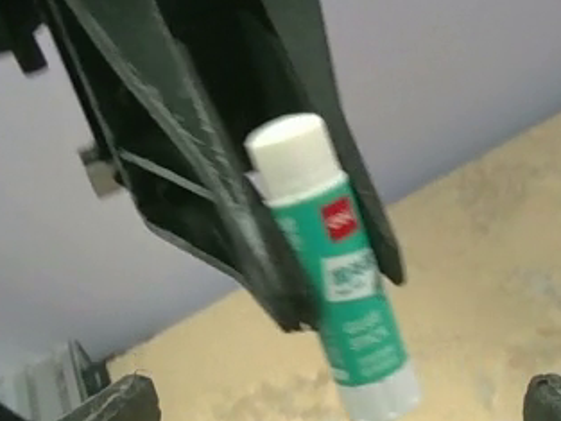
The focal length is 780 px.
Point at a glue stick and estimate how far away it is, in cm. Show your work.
Pixel: (305, 185)
Edges: (281, 119), (392, 420)
Span in the image = sqrt((392 - 281)^2 + (420 - 119)^2) = 321 px
Real span: about 7.6 cm
Depth = focal length * real span / span in the image = 780 * 7.6 / 321 = 18.5 cm
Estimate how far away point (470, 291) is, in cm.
67.1
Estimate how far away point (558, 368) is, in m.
0.575
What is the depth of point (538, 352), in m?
0.594
